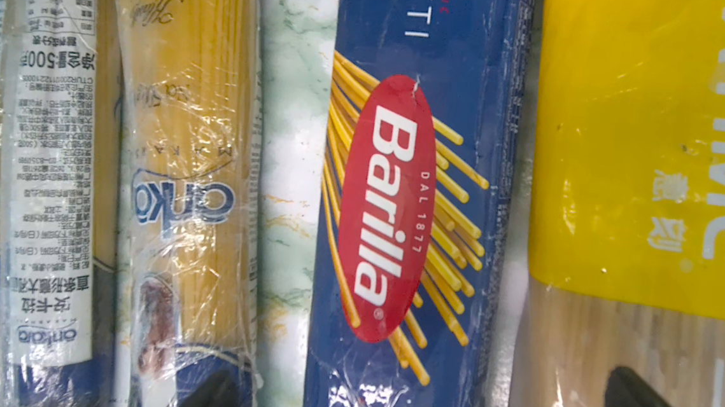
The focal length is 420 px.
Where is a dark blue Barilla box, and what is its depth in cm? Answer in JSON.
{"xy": [422, 146], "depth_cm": 14.3}
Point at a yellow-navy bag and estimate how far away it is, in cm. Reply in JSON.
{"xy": [192, 146], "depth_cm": 18.5}
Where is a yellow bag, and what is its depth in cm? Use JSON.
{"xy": [674, 74], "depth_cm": 12.8}
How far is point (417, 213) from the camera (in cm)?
14.2
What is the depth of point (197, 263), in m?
0.18
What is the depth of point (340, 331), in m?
0.14
